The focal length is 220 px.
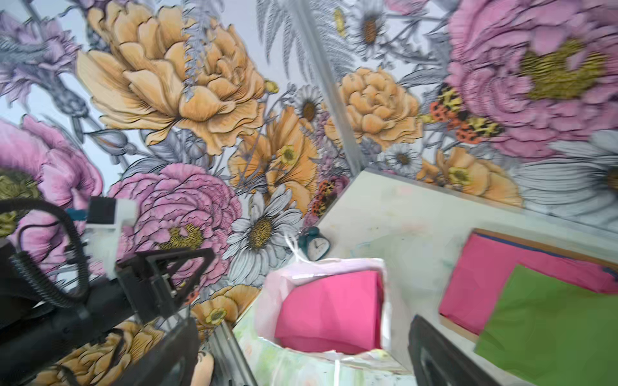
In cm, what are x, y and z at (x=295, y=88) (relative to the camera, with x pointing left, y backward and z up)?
(2.2, -62.7, 30.6)

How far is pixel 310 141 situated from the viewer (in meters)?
0.715

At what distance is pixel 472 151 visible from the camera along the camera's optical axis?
523 mm

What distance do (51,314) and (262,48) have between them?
586 mm

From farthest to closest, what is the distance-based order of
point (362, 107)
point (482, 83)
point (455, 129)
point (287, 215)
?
point (287, 215) → point (362, 107) → point (455, 129) → point (482, 83)

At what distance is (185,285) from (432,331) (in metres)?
0.276

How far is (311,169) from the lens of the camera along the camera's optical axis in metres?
0.751

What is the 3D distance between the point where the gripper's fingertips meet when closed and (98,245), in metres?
0.290

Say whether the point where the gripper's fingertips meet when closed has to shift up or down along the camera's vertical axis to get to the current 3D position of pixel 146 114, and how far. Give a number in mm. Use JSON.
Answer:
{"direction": "up", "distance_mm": 217}

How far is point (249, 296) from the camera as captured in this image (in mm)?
744

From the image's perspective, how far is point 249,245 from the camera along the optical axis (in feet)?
2.263

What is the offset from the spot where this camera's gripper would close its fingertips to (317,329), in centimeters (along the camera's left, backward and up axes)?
(-2.1, -24.5, -13.7)

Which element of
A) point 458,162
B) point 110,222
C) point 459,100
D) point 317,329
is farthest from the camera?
point 458,162

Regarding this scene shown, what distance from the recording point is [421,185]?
679mm

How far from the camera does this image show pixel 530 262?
0.413 m

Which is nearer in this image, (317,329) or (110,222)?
(110,222)

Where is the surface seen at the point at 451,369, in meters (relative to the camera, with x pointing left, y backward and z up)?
(-0.045, -0.066, -0.048)

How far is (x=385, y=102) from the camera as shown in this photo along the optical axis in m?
0.599

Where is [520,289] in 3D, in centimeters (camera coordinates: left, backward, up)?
(-40.1, -39.7, -15.0)

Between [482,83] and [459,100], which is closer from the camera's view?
[482,83]

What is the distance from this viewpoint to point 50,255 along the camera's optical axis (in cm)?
41.5

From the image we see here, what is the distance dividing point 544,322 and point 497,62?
42.4 cm

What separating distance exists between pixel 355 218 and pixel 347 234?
0.199ft

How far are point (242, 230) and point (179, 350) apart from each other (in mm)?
600

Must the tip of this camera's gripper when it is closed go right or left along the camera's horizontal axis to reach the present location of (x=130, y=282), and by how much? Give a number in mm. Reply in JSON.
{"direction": "left", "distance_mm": 197}

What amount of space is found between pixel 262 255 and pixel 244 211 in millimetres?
172

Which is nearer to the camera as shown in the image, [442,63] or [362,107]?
[442,63]
